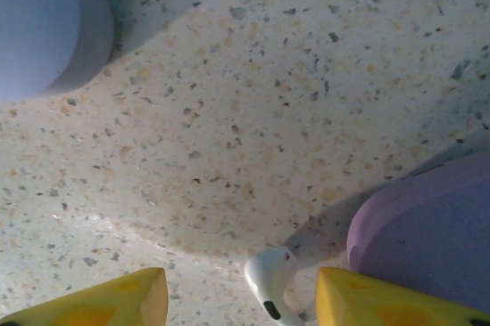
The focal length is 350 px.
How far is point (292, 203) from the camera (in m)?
0.107
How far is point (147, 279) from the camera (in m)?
0.082
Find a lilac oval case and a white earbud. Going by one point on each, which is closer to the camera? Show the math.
Lilac oval case: at (437, 234), depth ~ 7.8 cm
White earbud: at (269, 270), depth ~ 10.2 cm
Comparison: 7.8 < 10.2
Closer: lilac oval case
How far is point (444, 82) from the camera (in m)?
0.095
